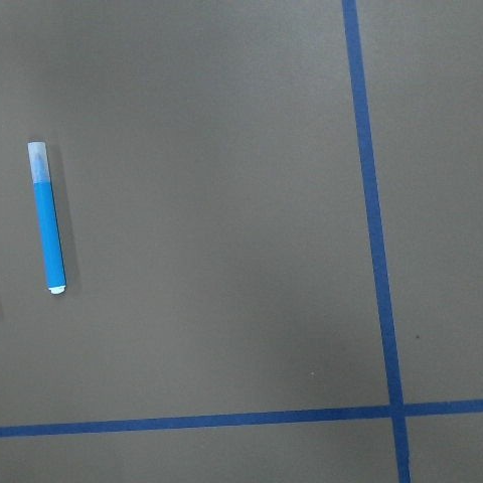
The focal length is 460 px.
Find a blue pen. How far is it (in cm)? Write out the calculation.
Location: (54, 271)
Endpoints: (36, 142), (58, 292)
Size in the image = √((58 - 36)² + (292 - 142)²) = 152 px
True size ≈ 13.3 cm
Distance = focal length · true size / size in the image = 460 · 13.3 / 152 = 40.2 cm
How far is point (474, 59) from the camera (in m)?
0.340
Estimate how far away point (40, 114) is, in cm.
41.3
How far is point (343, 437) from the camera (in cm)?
37.4
